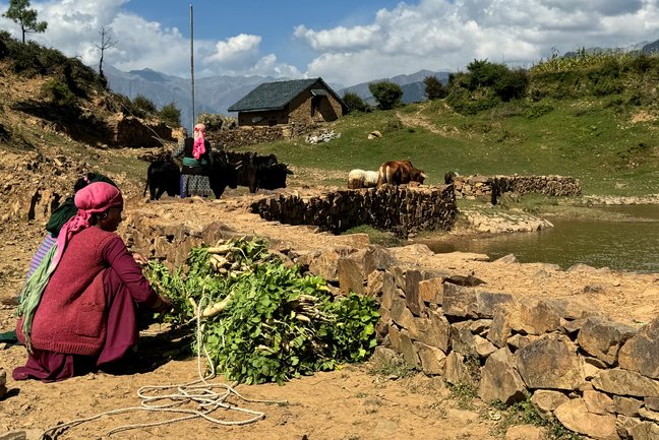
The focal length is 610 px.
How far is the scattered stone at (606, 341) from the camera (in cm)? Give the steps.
Endpoints: (578, 331), (618, 357)
Real size ~ 24.4 cm
Size in the image = sqrt((618 - 578)**2 + (357 - 331)**2) = 48 px
Depth = focal length * real size / size in the image = 610 * 24.4 / 48 = 310.1 cm
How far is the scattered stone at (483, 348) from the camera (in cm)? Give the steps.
Endpoints: (473, 335), (492, 353)
Real size ~ 16.2 cm
Size in the image = sqrt((492 - 473)**2 + (353 - 335)**2) = 26 px
Depth = focal length * real size / size in the image = 610 * 16.2 / 26 = 380.1 cm
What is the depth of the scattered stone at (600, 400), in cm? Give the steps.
Endpoints: (582, 397), (615, 408)
Real size ~ 18.1 cm
Size in the image = sqrt((615 - 582)**2 + (408 - 397)**2) = 35 px
Depth = focal length * real size / size in the image = 610 * 18.1 / 35 = 315.5 cm
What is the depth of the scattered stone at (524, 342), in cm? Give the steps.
Endpoints: (510, 347), (536, 335)
Real size ~ 17.0 cm
Size in the image = sqrt((536 - 510)**2 + (347 - 335)**2) = 29 px
Depth = focal length * real size / size in the image = 610 * 17.0 / 29 = 357.6 cm
